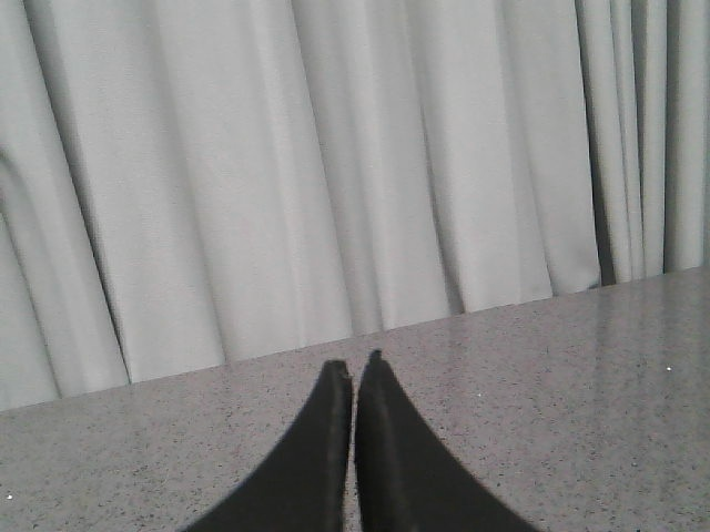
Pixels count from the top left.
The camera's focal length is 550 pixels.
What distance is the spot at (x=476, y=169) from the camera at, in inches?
27.4 inches
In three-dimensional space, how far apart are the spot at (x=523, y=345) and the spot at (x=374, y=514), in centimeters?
57.0 centimeters
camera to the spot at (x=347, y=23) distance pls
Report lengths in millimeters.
620 millimeters
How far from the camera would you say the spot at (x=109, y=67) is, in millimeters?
551 millimeters
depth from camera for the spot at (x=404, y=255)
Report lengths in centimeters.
68.6 centimeters
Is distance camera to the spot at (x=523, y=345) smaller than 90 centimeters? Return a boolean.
true
